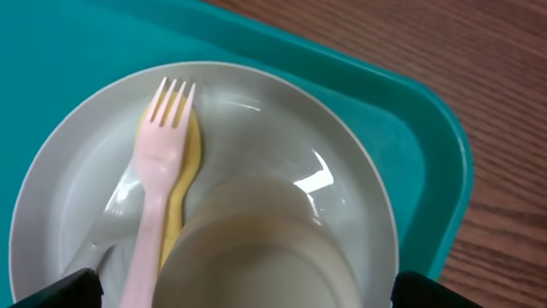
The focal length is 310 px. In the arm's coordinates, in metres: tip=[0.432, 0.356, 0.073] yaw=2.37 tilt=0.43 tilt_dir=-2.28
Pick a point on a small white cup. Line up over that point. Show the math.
Small white cup: at (263, 244)
Where the gripper would land: (245, 286)
Gap right in the picture ≈ 0.004 m
Gap up in the picture ≈ 0.017 m
Picture right, in the arm's axes = (cos(yaw), sin(yaw)) = (cos(2.37), sin(2.37)) = (-0.717, 0.697)
Picture up, in the arm's axes = (-sin(yaw), cos(yaw)) = (-0.697, -0.717)
Move = gap right * picture right + gap up * picture up = 0.004 * (-0.717, 0.697) + 0.017 * (-0.697, -0.717) = (-0.015, -0.009) m
Goal = tip + move = (0.432, 0.356) + (-0.015, -0.009) = (0.417, 0.347) m
Length of the move = sqrt((-0.015)^2 + (-0.009)^2) = 0.017 m
Lined up to begin with (within 0.02 m)? 0.017 < 0.02, so yes
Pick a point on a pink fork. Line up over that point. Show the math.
Pink fork: at (158, 183)
Where the gripper would land: (245, 286)
Gap right in the picture ≈ -0.045 m
Gap up in the picture ≈ 0.029 m
Picture right, in the arm's axes = (cos(yaw), sin(yaw)) = (cos(2.37), sin(2.37)) = (-0.717, 0.697)
Picture up, in the arm's axes = (-sin(yaw), cos(yaw)) = (-0.697, -0.717)
Move = gap right * picture right + gap up * picture up = -0.045 * (-0.717, 0.697) + 0.029 * (-0.697, -0.717) = (0.012, -0.052) m
Goal = tip + move = (0.432, 0.356) + (0.012, -0.052) = (0.444, 0.304) m
Length of the move = sqrt(0.012^2 + (-0.052)^2) = 0.053 m
Lined up to begin with (within 0.02 m)? 0.053 >= 0.02, so no
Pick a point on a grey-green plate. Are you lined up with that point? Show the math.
Grey-green plate: at (71, 173)
Where the gripper would land: (245, 286)
Gap right in the picture ≈ -0.094 m
Gap up in the picture ≈ 0.034 m
Picture right, in the arm's axes = (cos(yaw), sin(yaw)) = (cos(2.37), sin(2.37)) = (-0.717, 0.697)
Picture up, in the arm's axes = (-sin(yaw), cos(yaw)) = (-0.697, -0.717)
Move = gap right * picture right + gap up * picture up = -0.094 * (-0.717, 0.697) + 0.034 * (-0.697, -0.717) = (0.044, -0.090) m
Goal = tip + move = (0.432, 0.356) + (0.044, -0.090) = (0.476, 0.266) m
Length of the move = sqrt(0.044^2 + (-0.090)^2) = 0.100 m
Lined up (within 0.02 m)? 0.100 >= 0.02, so no
